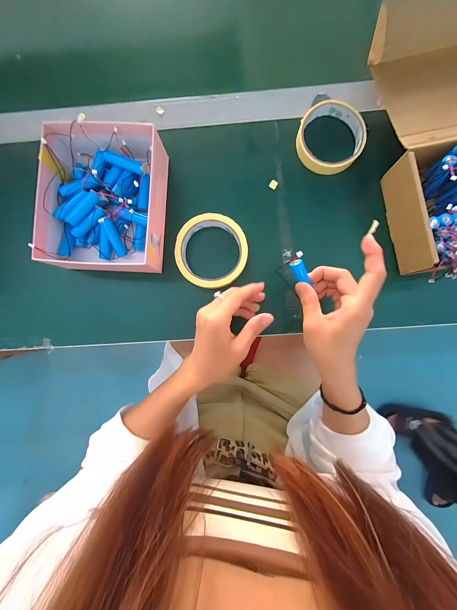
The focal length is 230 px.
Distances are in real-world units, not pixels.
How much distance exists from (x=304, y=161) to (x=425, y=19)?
0.23 m

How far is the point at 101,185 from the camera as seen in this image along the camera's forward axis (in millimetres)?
287

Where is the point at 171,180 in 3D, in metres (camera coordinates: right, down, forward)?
(-0.080, -0.175, 0.319)

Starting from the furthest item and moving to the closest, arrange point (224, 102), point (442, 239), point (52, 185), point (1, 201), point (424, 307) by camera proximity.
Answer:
point (424, 307), point (1, 201), point (224, 102), point (52, 185), point (442, 239)

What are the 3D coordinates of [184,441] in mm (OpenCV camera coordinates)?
(-47, 144, 241)

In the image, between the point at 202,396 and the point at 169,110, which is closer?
the point at 169,110

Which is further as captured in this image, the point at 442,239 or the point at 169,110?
the point at 169,110

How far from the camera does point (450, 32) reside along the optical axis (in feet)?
0.96

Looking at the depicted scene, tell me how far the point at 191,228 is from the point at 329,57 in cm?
37.7

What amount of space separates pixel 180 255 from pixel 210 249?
45 mm

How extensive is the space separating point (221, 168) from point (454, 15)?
0.34m

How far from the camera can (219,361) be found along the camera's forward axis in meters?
0.24

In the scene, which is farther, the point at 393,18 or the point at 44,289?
the point at 44,289

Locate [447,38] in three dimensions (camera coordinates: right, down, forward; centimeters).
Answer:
(28.5, -34.7, 29.6)

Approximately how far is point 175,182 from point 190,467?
34.5 cm

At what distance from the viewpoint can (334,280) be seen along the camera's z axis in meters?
0.25

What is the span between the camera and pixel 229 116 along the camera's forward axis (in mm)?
322

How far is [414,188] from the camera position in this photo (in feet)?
0.82

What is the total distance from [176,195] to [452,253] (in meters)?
0.34

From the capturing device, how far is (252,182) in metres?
0.31

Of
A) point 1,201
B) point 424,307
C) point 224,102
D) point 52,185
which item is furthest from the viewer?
point 424,307

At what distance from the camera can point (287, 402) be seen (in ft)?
1.45

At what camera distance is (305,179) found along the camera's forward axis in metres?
0.31
